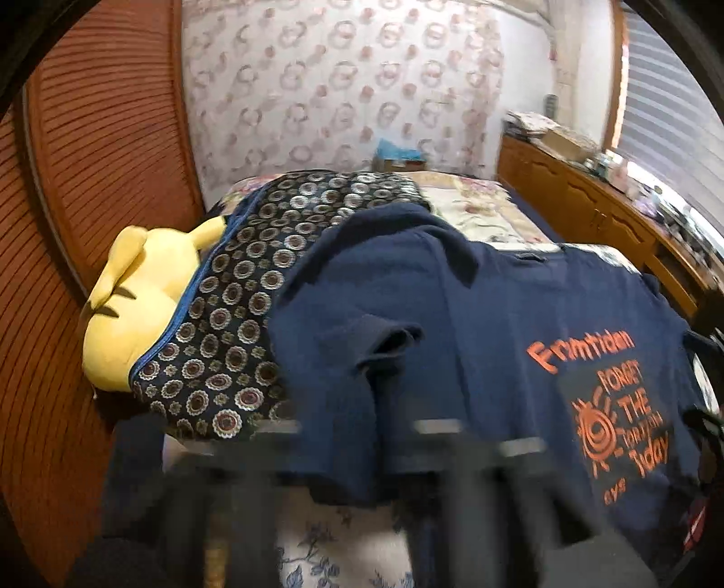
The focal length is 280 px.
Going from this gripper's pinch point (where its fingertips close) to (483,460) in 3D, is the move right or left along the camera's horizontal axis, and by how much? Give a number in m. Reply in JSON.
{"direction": "right", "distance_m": 0.033}

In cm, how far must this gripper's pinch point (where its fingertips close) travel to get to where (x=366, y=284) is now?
5.8

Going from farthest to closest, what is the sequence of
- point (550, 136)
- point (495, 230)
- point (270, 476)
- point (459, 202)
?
point (550, 136) > point (459, 202) > point (495, 230) > point (270, 476)

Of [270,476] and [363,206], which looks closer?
[270,476]

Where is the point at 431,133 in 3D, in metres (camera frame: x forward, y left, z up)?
(1.716, -0.523, 1.214)

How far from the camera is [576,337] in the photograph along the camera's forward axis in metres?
0.229

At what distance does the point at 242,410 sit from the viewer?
0.119 metres

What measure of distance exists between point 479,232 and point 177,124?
3.845 ft

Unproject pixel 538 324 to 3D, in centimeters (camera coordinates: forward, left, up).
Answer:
(23.8, -18.1, -2.4)

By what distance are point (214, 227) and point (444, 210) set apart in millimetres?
831

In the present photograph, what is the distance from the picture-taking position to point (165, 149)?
0.641 m

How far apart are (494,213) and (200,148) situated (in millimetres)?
1903

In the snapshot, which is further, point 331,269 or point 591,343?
point 591,343

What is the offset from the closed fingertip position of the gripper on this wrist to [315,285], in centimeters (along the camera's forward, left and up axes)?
(3.2, 2.5, 4.4)

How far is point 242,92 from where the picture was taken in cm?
132.2

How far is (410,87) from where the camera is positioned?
1.477 metres

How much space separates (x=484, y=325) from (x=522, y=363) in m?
0.049

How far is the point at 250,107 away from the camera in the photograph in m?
1.413

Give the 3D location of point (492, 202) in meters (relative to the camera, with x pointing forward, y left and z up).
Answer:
(1.141, -0.626, 0.459)

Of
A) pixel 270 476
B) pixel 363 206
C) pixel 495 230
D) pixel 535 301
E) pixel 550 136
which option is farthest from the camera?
pixel 550 136

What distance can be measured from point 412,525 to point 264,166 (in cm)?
206.0

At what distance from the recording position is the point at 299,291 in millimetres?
154

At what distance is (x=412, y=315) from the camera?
15.7 cm

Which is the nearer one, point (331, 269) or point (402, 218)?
point (331, 269)

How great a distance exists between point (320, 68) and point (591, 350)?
196.6 centimetres

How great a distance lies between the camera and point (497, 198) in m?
1.189

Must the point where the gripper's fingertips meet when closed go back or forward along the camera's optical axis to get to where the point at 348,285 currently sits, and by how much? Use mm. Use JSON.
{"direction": "forward", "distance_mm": 35}
